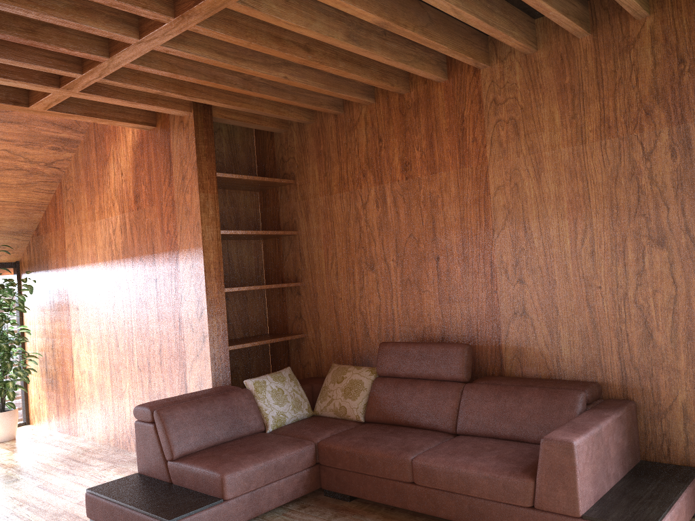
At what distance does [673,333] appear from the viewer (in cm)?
281

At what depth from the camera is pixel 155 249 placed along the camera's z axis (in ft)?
13.7

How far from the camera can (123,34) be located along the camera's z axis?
2.62m

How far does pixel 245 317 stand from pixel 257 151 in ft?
4.26

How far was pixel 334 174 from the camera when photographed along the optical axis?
13.7 ft

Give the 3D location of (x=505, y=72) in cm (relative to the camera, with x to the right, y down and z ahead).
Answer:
(82, -105, 332)

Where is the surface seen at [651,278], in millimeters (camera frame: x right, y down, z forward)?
(1402, 69, 2864)

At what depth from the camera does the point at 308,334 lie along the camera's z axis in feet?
14.5

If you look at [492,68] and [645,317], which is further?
[492,68]

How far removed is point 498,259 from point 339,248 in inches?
47.8

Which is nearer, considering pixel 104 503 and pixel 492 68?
pixel 104 503

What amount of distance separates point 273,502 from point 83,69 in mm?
2380

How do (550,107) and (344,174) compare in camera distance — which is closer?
(550,107)

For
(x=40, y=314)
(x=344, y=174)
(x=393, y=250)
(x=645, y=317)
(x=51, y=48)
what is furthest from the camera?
(x=40, y=314)

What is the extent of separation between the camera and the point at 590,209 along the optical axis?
120 inches

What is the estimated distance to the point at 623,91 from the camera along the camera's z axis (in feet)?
9.58

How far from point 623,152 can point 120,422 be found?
12.8 feet

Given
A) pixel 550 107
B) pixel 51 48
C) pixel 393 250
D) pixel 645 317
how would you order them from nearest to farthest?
pixel 51 48 < pixel 645 317 < pixel 550 107 < pixel 393 250

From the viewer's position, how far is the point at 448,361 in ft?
11.0

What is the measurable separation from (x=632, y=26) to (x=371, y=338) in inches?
91.9

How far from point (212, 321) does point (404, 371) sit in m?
1.26

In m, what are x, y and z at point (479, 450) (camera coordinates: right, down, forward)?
(0.57, 0.87, 2.81)

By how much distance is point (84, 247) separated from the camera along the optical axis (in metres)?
4.87
